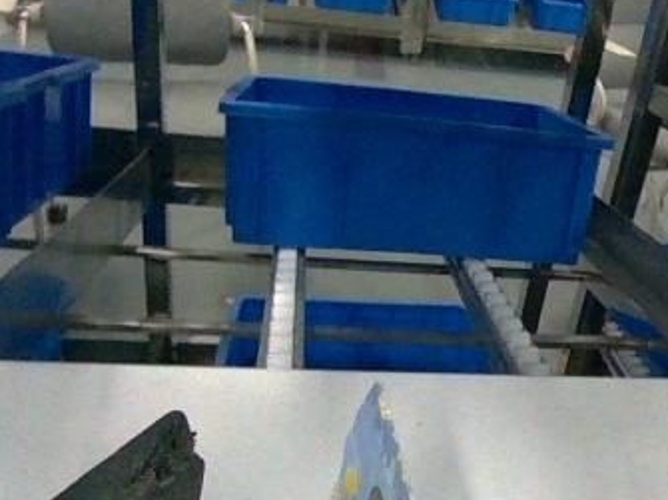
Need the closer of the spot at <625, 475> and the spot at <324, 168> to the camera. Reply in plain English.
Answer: The spot at <625, 475>.
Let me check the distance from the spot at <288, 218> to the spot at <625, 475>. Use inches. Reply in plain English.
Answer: roughly 22.3 inches
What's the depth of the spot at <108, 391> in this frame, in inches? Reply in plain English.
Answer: 20.7 inches, roughly.
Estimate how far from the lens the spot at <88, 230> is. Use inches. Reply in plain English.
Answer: Looks like 36.5 inches.
